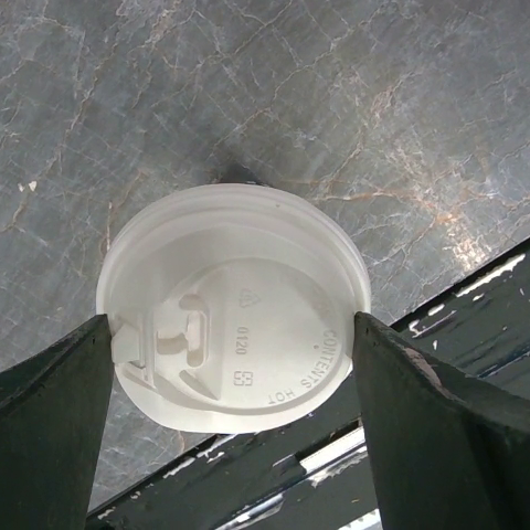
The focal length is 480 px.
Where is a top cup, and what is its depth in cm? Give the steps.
Position in the image: (233, 293)
Endpoints: (97, 308), (370, 308)
Apparent size = 370 − 97 = 273 px
Real size ≈ 8.6 cm
Depth = focal length × real size ÷ apparent size = 480 × 8.6 ÷ 273 = 15.1 cm
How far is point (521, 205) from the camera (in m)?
0.282
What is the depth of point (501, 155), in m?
0.274
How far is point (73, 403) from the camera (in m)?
0.107
